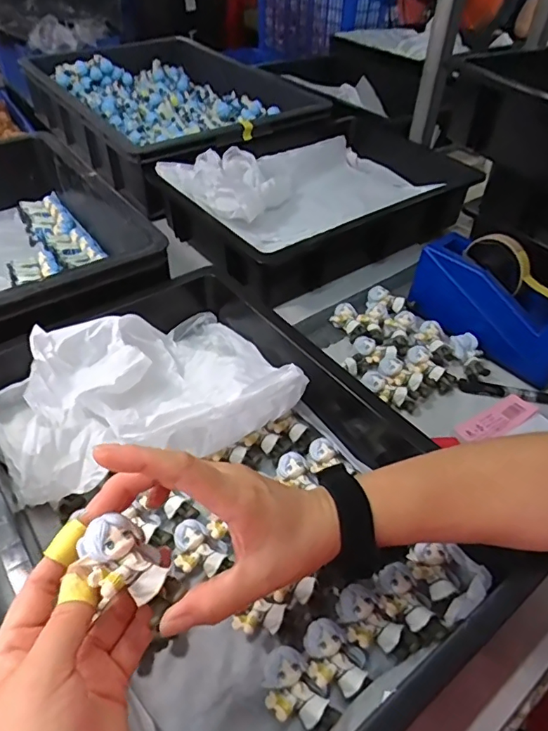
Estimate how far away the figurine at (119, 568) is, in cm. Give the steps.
Edge pixels: (80, 537), (164, 612)
Real size ≈ 6.1 cm
Size in the image = √((164 - 80)² + (612 - 537)²) = 113 px
Focal length ≈ 500 px
Distance = focal length × real size / size in the image = 500 × 6.1 / 113 = 27.0 cm
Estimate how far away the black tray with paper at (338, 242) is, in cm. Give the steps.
Edge pixels: (198, 251), (475, 170)
Real size ≈ 44.9 cm
Size in the image = √((475 - 198)² + (251 - 170)²) = 289 px
Distance = focal length × real size / size in the image = 500 × 44.9 / 289 = 77.7 cm
